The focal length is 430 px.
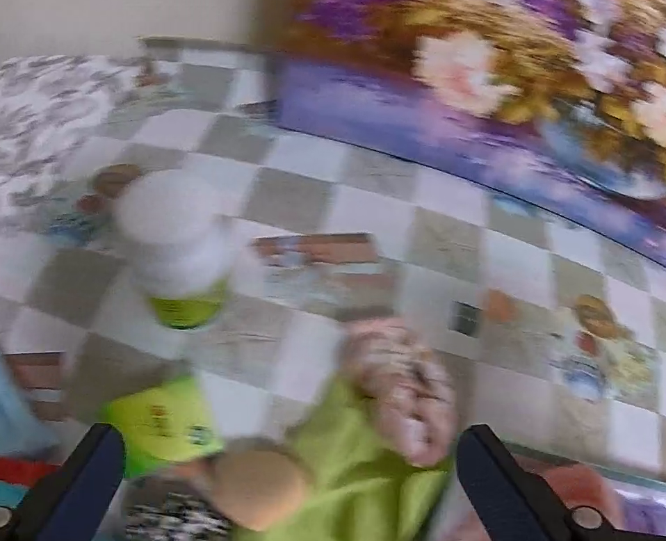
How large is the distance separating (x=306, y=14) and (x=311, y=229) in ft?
0.611

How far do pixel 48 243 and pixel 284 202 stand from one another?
0.655 feet

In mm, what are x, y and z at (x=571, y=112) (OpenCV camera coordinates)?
(213, -142, 317)

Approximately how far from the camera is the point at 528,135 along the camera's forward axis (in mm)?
341

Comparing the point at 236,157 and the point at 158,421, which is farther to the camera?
the point at 236,157

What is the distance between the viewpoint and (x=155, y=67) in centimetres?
41.0

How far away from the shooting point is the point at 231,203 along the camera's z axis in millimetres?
334

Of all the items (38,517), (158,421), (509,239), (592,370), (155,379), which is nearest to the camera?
(38,517)

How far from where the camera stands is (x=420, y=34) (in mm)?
310

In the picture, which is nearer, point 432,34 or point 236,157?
point 432,34

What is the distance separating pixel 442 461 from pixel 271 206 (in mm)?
226

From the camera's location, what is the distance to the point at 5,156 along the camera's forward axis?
34.0 cm

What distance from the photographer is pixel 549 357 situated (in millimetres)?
296

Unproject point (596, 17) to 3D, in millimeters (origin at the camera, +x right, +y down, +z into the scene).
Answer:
(224, -214, 258)

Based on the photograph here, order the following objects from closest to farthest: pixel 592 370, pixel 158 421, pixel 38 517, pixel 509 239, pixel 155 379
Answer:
1. pixel 38 517
2. pixel 158 421
3. pixel 155 379
4. pixel 592 370
5. pixel 509 239

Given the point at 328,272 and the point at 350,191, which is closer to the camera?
the point at 328,272

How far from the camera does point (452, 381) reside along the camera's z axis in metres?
0.276

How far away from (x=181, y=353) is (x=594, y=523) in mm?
251

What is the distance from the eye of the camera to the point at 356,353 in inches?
10.71

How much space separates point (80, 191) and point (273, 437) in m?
0.267

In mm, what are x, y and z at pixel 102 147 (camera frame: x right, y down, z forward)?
(-217, -123, 355)

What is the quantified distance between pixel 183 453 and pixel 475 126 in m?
0.340

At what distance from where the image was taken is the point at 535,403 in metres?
0.275
